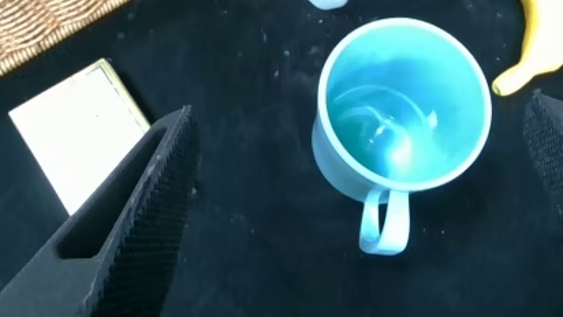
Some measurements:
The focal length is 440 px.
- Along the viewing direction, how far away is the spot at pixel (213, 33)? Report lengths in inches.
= 11.7
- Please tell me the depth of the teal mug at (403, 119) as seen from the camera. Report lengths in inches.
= 10.1
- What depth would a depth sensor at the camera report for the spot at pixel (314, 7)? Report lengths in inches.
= 11.8
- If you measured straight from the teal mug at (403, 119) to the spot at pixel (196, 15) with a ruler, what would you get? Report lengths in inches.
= 6.1
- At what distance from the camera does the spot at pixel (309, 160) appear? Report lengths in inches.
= 10.9
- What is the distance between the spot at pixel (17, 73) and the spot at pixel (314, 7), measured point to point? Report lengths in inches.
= 7.7
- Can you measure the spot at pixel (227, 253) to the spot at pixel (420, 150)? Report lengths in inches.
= 5.0
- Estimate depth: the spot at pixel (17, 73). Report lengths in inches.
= 11.4
